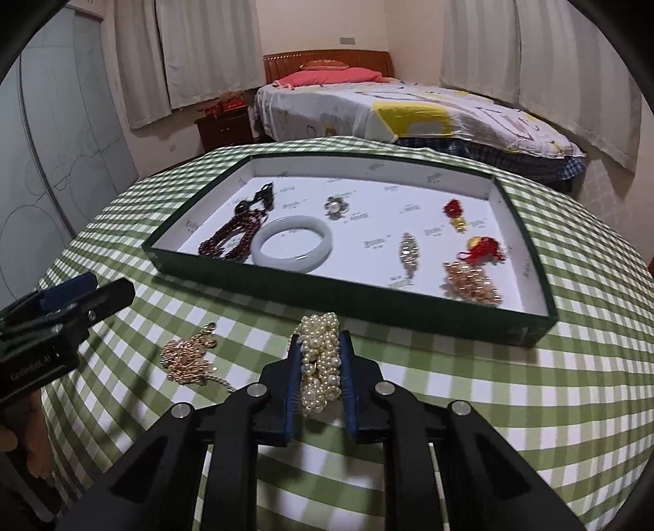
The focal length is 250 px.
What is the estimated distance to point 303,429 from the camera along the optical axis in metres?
0.115

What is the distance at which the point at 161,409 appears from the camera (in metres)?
0.123

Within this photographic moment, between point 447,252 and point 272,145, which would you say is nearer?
point 447,252

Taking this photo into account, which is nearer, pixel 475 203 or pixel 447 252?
pixel 447 252

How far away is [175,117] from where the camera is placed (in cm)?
173.9

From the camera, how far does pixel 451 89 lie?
1.353 metres

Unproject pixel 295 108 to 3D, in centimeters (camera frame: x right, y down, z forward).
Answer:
(-10.1, -74.4, 89.6)

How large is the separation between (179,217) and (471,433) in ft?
0.932

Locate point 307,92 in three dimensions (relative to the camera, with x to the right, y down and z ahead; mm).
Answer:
(-41, -718, 762)

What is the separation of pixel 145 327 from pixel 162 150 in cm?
263.8

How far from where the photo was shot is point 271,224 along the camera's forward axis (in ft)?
0.749

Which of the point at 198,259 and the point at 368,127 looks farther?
the point at 368,127

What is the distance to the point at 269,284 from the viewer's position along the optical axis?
160mm

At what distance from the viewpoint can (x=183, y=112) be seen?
5.683 ft

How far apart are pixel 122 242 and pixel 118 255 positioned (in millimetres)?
30

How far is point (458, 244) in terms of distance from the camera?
0.199 metres

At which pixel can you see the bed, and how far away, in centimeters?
[409,110], 44.8 centimeters

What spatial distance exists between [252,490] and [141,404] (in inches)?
5.56
